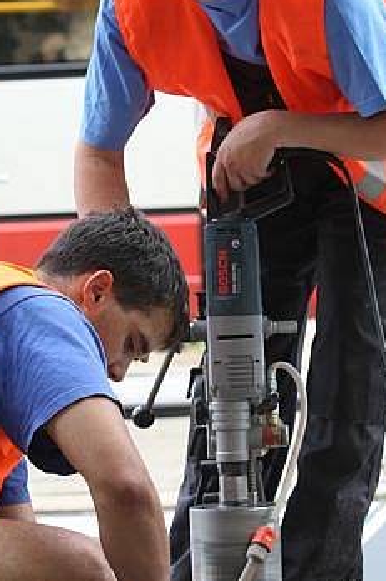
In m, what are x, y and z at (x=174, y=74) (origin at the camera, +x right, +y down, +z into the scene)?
(-0.04, -0.44, 8.52)

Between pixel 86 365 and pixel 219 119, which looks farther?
pixel 219 119

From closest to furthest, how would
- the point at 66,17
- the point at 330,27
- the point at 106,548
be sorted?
the point at 106,548 → the point at 330,27 → the point at 66,17

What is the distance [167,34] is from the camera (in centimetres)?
840

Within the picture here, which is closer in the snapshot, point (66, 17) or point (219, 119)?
point (219, 119)

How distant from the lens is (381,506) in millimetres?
14496

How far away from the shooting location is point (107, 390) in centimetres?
655

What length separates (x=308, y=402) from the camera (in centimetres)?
889

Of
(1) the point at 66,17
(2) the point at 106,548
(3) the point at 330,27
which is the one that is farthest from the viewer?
(1) the point at 66,17

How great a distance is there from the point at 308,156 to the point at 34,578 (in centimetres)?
158

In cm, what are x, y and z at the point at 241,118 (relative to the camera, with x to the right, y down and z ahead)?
(10, -35, 846)

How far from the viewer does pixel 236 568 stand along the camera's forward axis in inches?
321

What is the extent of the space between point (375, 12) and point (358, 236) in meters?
0.80

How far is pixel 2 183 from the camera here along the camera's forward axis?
1944 cm

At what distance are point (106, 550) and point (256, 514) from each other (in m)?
1.63

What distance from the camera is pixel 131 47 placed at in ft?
27.8

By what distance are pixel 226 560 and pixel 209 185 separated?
0.74 m

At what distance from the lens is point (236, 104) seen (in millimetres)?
8443

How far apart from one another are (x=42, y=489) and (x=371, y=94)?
355 inches

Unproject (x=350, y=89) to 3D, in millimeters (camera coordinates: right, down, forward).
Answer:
(297, -379, 7849)

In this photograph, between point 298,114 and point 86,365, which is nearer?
point 86,365

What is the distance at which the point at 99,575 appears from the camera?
7050 mm

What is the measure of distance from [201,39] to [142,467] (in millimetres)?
1978
